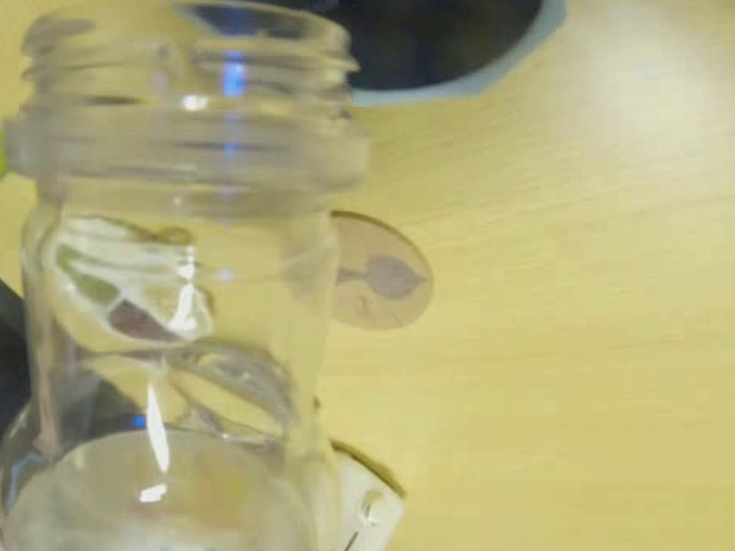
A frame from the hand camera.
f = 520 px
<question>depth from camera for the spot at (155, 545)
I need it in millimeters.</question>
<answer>approximately 68 millimeters</answer>
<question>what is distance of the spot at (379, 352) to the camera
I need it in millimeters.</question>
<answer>approximately 359 millimeters</answer>
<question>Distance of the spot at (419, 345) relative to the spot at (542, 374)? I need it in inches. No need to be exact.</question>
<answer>approximately 3 inches</answer>
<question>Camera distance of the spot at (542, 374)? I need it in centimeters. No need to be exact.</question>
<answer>approximately 31 centimeters</answer>
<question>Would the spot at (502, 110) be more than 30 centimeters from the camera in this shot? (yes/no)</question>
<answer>no</answer>
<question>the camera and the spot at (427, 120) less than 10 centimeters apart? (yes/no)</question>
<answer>no</answer>
